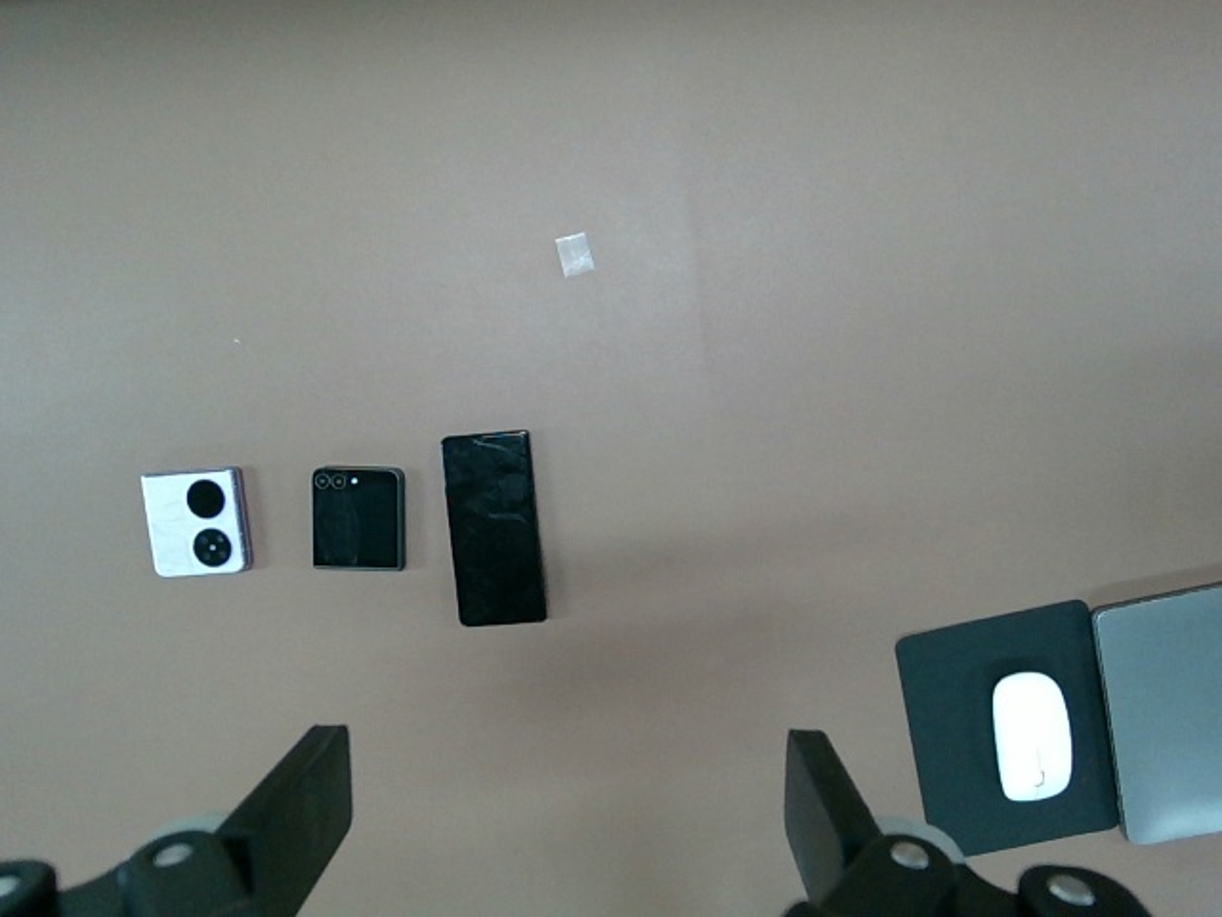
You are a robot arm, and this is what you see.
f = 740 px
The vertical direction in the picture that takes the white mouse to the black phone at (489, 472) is up.
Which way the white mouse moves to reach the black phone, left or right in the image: left.
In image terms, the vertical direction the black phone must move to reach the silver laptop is down.
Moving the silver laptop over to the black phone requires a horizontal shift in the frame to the left.
